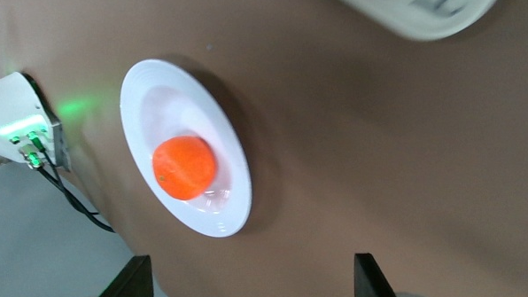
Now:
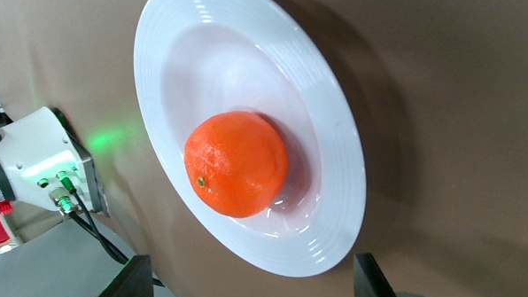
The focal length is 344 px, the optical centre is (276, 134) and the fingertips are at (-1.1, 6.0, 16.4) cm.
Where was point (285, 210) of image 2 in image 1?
[210, 196]
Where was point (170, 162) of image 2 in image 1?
[138, 153]
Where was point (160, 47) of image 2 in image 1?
[142, 87]
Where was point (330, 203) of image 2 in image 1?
[234, 199]
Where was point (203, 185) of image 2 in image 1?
[163, 180]
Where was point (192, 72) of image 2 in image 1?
[162, 103]
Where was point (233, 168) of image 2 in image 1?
[183, 175]
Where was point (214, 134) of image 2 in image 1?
[174, 153]
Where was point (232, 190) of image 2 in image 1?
[181, 186]
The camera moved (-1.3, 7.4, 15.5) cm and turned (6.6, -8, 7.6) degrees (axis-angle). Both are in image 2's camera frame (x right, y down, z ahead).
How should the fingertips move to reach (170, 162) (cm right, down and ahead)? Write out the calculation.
In image 1: (138, 153)
Lens distortion: small
Without the rotation = (138, 153) rotated by (-6.6, 8, -7.6) degrees = (196, 206)
Shift in y = 206 - 162 = 44 px
Pixels from centre = 206 - 134 = 72 px
Depth = (focal length * move down - pixels from centre * move ahead) / shift = (344 * 7.4 - 72 * 15.5) / 44 = (2545.6 - 1116) / 44 = 1429.6 / 44 = 32.5 cm
Right of the camera = (x - centre x) * depth / focal length = (170 - 276) * 32.5 / 344 = -10.0 cm
Down from the camera = (y - centre y) * depth / focal length = (162 - 134) * 32.5 / 344 = 2.6 cm
From the fingertips = (right, down, depth) - fingertips = (-10.0, 2.6, 32.5) - (-1.1, 6.0, 16.4) = (-8.9, -3.4, 16.1) cm
Between the fingers? no
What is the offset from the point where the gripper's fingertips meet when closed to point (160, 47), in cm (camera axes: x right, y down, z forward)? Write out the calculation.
In image 1: (142, 87)
Lens distortion: small
Without the rotation = (142, 87) rotated by (-6.6, 8, -7.6) degrees = (193, 142)
Shift in y = 142 - 47 = 95 px
Pixels from centre = 142 - 134 = 8 px
Depth = (focal length * move down - pixels from centre * move ahead) / shift = (344 * 7.4 - 8 * 15.5) / 95 = (2545.6 - 124) / 95 = 2421.6 / 95 = 25.5 cm
Right of the camera = (x - centre x) * depth / focal length = (160 - 276) * 25.5 / 344 = -8.6 cm
Down from the camera = (y - centre y) * depth / focal length = (47 - 134) * 25.5 / 344 = -6.4 cm
From the fingertips = (right, down, depth) - fingertips = (-8.6, -6.4, 25.5) - (-1.1, 6.0, 16.4) = (-7.5, -12.4, 9.1) cm
Between the fingers? no
